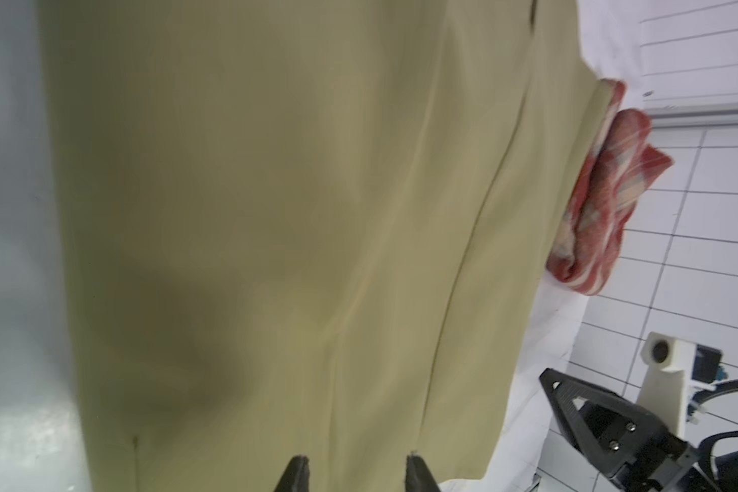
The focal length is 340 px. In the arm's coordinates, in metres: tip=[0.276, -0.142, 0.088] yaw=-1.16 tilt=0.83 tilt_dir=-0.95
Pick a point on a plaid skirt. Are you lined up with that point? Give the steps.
Plaid skirt: pixel (599, 200)
Going straight down, the gripper lands at: (224, 372)
Offset right in the image: about 0.430 m
Offset up in the image: about 0.036 m
Image right, in the arm's axes = (cos(yaw), sin(yaw)) = (cos(-1.16), sin(-1.16)) = (0.399, -0.917)
Image up, in the arm's axes = (-sin(yaw), cos(yaw)) = (0.917, 0.399)
Move = offset right * image right + offset up * image up = 0.430 * (0.399, -0.917) + 0.036 * (0.917, 0.399) = (0.205, -0.380) m
Target = tip + move = (0.276, -0.142) + (0.205, -0.380) = (0.481, -0.522) m
Length of the move = sqrt(0.205^2 + (-0.380)^2) = 0.432 m
Lined up (within 0.02 m)? 0.432 >= 0.02, so no
